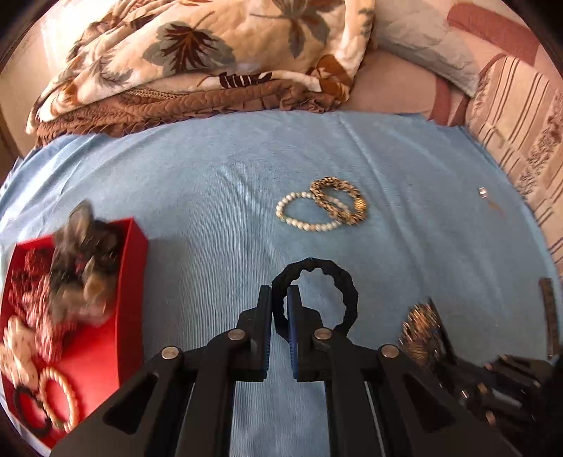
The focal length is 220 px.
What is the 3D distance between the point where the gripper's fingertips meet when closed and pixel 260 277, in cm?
4.4

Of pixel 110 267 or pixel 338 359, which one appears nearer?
pixel 338 359

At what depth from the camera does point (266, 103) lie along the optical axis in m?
0.33

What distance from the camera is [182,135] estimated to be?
28.2 cm

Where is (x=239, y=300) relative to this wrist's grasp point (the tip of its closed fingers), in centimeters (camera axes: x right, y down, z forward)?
(-3.1, 1.6, 3.0)

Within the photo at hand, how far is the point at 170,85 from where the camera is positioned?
0.854 ft

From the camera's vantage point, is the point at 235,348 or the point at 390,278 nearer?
the point at 235,348

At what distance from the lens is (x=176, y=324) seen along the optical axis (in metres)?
0.14

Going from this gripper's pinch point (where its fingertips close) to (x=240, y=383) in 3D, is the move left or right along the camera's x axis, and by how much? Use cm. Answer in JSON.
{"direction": "left", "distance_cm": 2.7}

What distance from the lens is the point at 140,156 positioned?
25.3 cm

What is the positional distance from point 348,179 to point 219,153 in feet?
0.54

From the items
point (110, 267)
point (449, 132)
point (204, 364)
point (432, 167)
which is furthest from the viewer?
point (449, 132)

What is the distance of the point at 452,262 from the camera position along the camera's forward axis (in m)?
0.18

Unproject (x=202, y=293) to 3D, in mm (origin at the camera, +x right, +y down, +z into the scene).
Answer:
(-62, 47, 161)

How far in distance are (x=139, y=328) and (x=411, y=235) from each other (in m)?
0.27

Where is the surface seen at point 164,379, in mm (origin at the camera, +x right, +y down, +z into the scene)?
(-38, 47, 51)

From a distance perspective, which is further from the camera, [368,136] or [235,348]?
[368,136]

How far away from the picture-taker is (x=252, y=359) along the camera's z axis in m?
0.07

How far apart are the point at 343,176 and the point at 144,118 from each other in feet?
1.17

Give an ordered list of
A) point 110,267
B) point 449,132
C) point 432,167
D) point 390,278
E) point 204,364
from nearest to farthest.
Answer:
point 204,364
point 110,267
point 390,278
point 432,167
point 449,132

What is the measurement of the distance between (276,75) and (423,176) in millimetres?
286

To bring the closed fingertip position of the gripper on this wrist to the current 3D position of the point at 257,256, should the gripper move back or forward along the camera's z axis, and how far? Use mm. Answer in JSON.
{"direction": "forward", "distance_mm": 51}

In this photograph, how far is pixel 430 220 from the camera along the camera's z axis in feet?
0.70

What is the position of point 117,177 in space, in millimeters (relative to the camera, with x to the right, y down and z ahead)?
(-224, -80, 229)

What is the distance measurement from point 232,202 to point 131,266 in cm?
11.5

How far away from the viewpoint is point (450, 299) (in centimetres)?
16.2

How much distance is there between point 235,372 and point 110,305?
115 millimetres
